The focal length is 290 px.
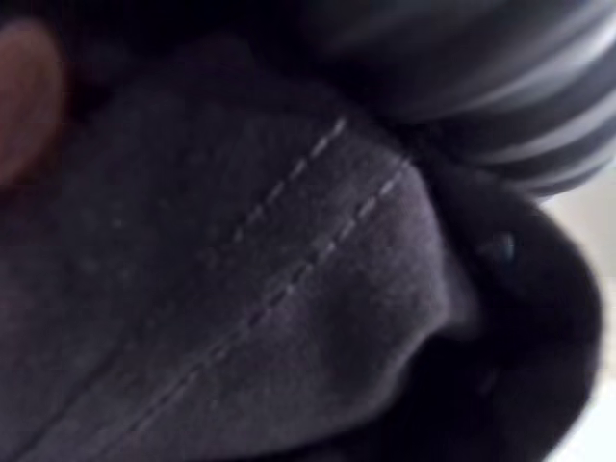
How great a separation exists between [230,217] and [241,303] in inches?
0.68

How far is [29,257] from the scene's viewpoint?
5.6 centimetres

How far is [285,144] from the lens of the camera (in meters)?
0.058

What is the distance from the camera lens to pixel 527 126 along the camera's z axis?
0.205 ft

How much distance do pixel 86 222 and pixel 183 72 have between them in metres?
0.036

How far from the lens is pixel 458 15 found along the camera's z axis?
0.161 feet

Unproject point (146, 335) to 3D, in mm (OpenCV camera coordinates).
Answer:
(-32, 18, 56)

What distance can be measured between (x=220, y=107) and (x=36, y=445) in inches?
2.83

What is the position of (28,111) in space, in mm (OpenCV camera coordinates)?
(-56, -25, 56)

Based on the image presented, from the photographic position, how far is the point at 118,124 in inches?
2.33

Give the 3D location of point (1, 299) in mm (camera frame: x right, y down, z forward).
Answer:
(-59, 11, 54)

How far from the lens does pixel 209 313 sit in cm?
5.6

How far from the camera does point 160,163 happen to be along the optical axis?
59 mm

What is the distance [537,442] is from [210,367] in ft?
0.232

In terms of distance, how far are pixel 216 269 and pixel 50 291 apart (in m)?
0.031

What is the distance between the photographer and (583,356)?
64mm

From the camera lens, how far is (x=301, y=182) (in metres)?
0.058
